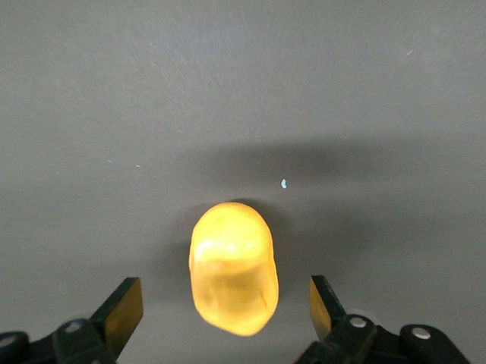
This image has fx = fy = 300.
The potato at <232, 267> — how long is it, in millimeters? I make the potato at <232, 267> about 89 mm.
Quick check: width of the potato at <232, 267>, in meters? The potato at <232, 267>: about 0.055 m.
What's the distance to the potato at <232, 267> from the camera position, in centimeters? Approximately 17.6 cm.
